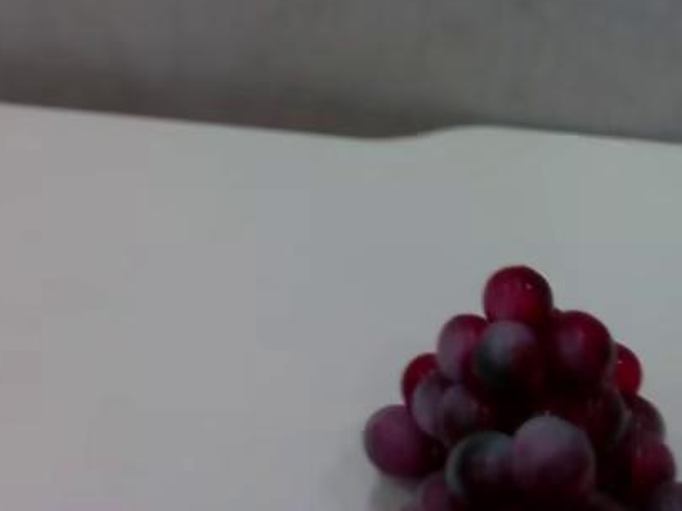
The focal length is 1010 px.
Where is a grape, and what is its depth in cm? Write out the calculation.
Location: (552, 461)
Edge pixels: (511, 459), (594, 459)
Size in the image = 594 - 511 = 83 px
Actual size ≈ 1.7 cm
Depth = focal length · actual size / size in the image = 1010 · 1.7 / 83 = 20.7 cm
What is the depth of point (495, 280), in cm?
25.7
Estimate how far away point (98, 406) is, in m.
0.319
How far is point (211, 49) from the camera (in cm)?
50.7
